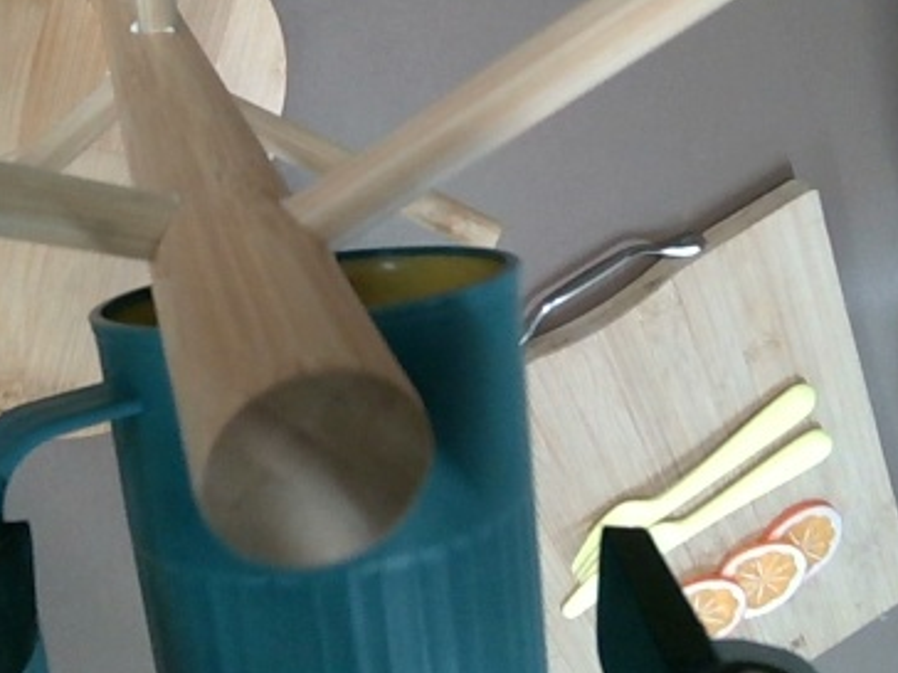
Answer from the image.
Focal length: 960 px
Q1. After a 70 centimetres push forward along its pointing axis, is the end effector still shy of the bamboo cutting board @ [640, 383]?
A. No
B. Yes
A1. A. No

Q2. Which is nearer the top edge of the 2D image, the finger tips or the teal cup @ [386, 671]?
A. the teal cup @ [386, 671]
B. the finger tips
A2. B. the finger tips

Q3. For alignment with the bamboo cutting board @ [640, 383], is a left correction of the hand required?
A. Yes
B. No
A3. B. No

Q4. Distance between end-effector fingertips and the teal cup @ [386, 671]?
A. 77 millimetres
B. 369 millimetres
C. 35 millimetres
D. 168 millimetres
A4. C. 35 millimetres

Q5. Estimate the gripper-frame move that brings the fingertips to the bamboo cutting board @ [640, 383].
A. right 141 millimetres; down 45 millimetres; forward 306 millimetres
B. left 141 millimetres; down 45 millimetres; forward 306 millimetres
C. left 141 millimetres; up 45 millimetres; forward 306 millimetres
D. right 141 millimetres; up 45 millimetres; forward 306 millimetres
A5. A. right 141 millimetres; down 45 millimetres; forward 306 millimetres

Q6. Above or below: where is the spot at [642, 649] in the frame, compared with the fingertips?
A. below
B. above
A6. A. below

